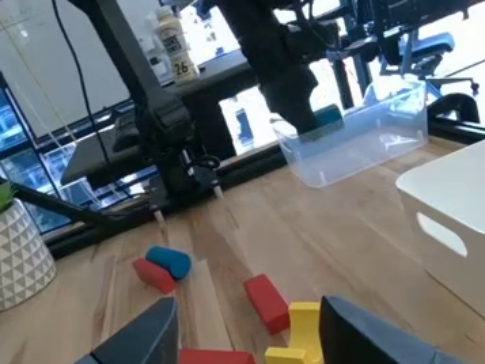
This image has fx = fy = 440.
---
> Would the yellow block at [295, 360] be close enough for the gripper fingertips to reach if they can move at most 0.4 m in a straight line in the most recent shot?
Yep.
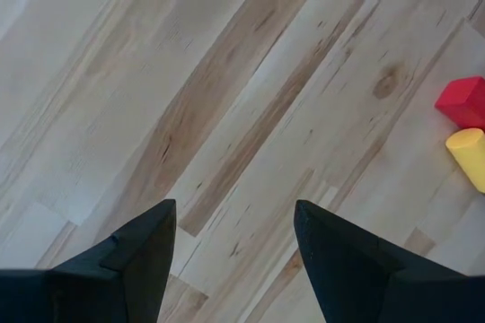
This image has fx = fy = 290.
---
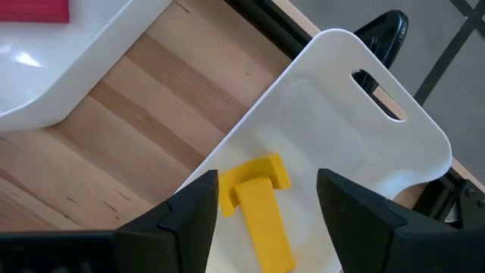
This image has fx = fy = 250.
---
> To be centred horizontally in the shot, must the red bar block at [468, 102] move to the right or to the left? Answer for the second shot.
Left.
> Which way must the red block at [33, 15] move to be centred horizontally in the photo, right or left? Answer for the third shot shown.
Right.
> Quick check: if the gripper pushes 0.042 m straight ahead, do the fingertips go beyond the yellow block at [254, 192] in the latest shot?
Nope.
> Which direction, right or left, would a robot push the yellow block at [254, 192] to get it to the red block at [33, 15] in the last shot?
Left.
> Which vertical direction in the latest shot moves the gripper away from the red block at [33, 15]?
Down.
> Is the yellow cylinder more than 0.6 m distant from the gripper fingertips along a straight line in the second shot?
Nope.
